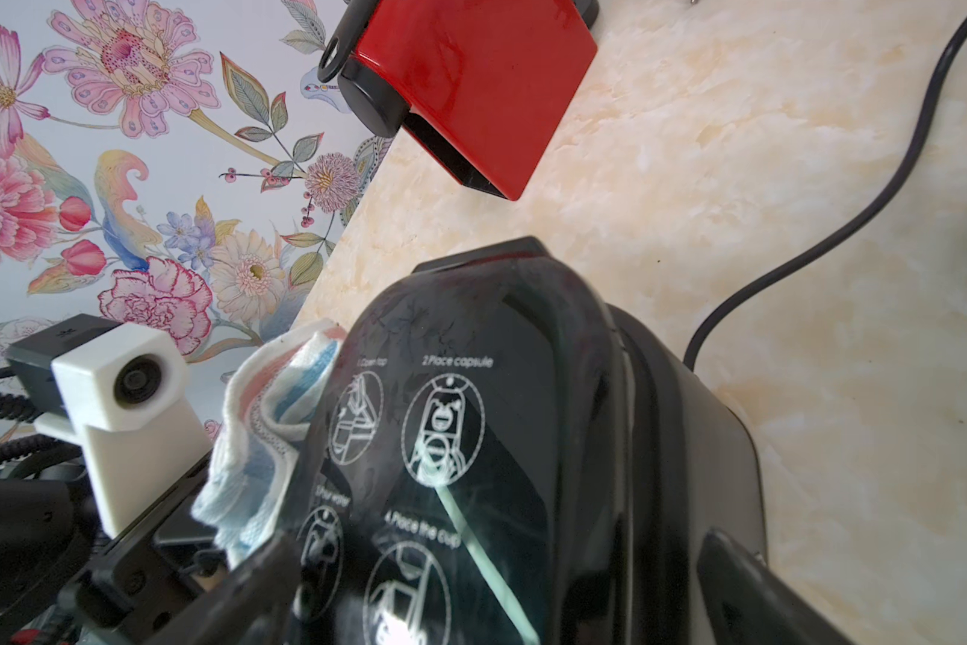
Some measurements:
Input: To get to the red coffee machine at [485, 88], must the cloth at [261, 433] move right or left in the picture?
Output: right
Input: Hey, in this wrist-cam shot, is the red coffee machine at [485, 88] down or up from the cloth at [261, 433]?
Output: up
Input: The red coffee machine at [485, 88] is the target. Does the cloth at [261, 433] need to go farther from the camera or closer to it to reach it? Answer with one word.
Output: farther
